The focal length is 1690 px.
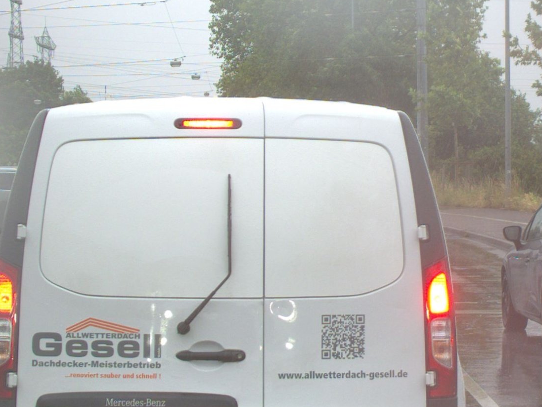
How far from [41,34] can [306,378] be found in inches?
58.2

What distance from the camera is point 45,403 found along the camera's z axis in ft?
19.1

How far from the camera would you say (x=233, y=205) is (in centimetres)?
578

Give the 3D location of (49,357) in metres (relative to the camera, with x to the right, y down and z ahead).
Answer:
(-0.76, 0.52, 5.81)

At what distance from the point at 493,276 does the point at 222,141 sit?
118cm

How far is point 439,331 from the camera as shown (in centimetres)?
581

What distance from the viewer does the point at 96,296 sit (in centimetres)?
580

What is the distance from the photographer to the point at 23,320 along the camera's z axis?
19.1 ft

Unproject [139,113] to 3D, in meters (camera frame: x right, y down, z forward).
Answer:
(-0.45, -0.31, 5.89)

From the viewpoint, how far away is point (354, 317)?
5.78 metres

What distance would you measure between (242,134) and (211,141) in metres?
0.53

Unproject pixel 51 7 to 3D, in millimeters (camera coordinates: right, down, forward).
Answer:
(-753, -668, 5848)

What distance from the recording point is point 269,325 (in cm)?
578

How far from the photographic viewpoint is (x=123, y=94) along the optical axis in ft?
19.2

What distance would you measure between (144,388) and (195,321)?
11.2 inches

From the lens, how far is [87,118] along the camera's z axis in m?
5.89

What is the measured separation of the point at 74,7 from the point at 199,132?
0.60 m

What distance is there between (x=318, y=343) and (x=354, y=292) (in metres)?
0.22
